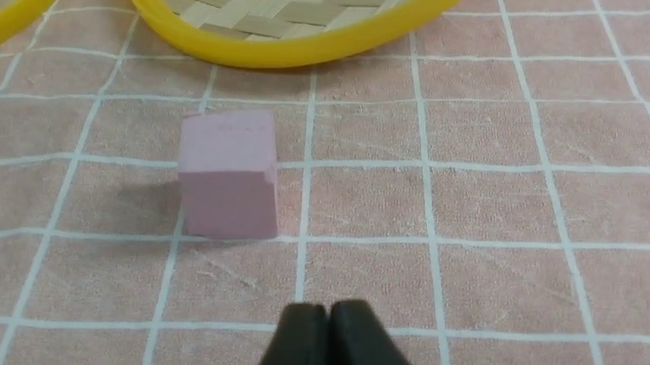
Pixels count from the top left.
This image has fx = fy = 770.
> What's the distance from my viewpoint to the point at (491,307)? Report lengths in inches.
10.4 in
> What's the distance from my viewpoint to the point at (611,112)? Report lengths in inches.
13.3 in
> What's the distance from my viewpoint to the point at (512,67)? Report lengths in inches.
14.3 in
> What's the distance from my viewpoint to the point at (458,118)? Report lengths in inches.
13.1 in
> What's the distance from my viewpoint to the point at (491,287)? Report lengths in inches.
10.6 in
> What's the distance from my viewpoint to the point at (579,306)? Report lengths in inches.
10.4 in
